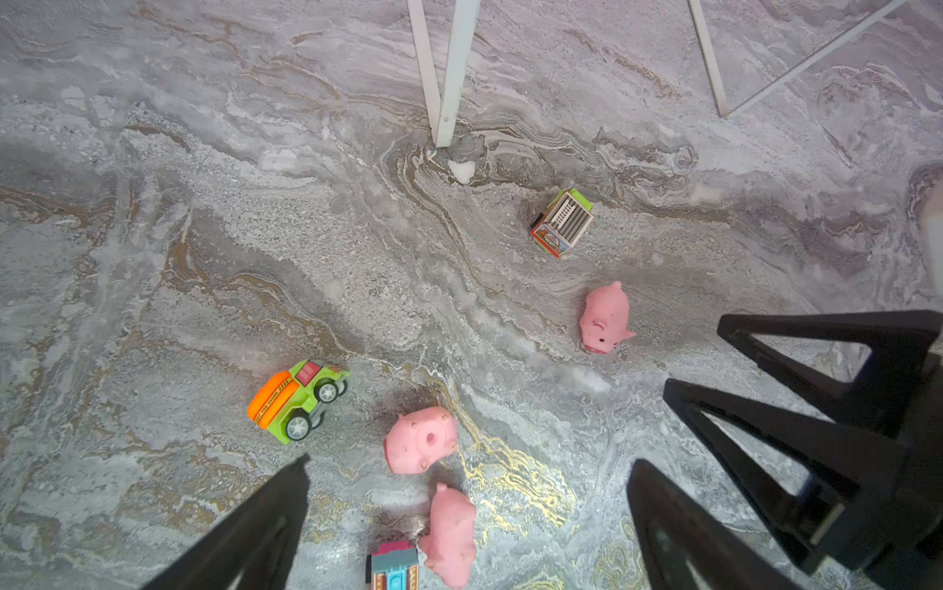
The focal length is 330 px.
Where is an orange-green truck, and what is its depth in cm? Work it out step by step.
Location: (296, 401)
Opposite edges: (273, 376), (323, 415)
Span in the image = √((323 − 273)² + (415 − 376)²) = 63 px
Physical span ≈ 3.5 cm
Depth = focal length × physical span ÷ span in the image = 330 × 3.5 ÷ 63 = 18.3 cm
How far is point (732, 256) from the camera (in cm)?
29.8
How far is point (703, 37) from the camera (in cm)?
32.8
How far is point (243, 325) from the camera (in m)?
0.210
